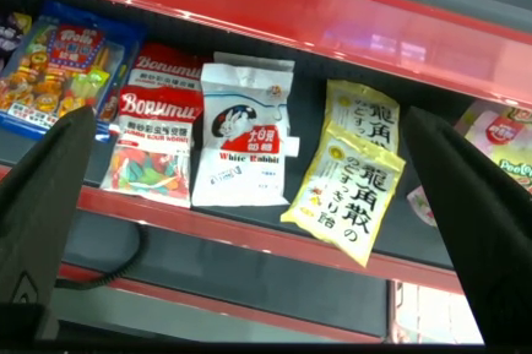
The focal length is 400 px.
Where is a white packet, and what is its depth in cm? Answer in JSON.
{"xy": [247, 91], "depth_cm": 62.6}
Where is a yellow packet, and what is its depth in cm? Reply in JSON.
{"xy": [353, 175], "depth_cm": 62.0}
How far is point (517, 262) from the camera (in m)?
0.077
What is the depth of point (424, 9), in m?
0.277
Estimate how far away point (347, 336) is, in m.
0.897
